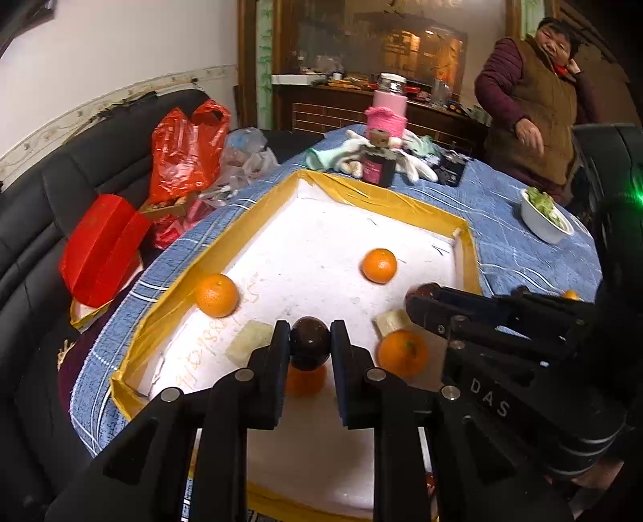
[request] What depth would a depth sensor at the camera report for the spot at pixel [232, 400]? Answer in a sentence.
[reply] The camera is 6.5cm from the spot at pixel [232, 400].
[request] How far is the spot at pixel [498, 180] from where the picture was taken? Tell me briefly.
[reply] 47.2cm from the camera.
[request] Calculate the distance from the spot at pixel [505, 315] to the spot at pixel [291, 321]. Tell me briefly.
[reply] 15.7cm or so.
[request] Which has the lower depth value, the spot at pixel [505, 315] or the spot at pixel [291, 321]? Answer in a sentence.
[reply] The spot at pixel [505, 315] is closest.
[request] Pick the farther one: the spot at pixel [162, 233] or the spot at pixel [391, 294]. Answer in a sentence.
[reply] The spot at pixel [162, 233] is the more distant one.
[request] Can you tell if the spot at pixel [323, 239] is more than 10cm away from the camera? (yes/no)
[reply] Yes
